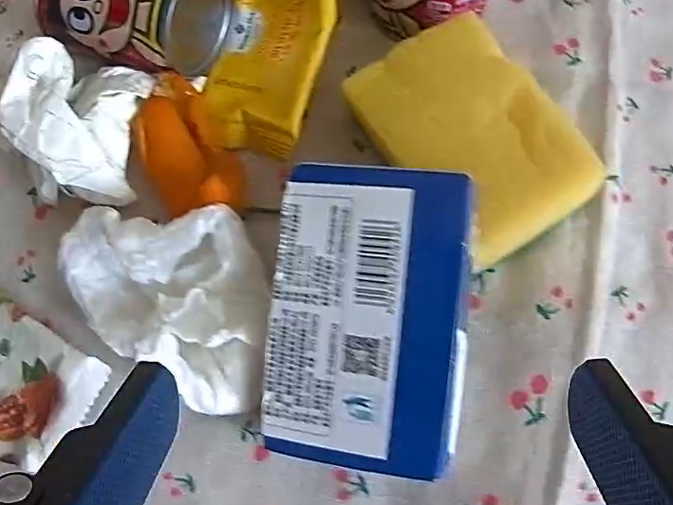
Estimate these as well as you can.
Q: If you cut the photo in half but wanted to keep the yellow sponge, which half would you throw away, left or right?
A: left
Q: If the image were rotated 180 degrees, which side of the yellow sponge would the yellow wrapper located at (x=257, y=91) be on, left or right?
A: right
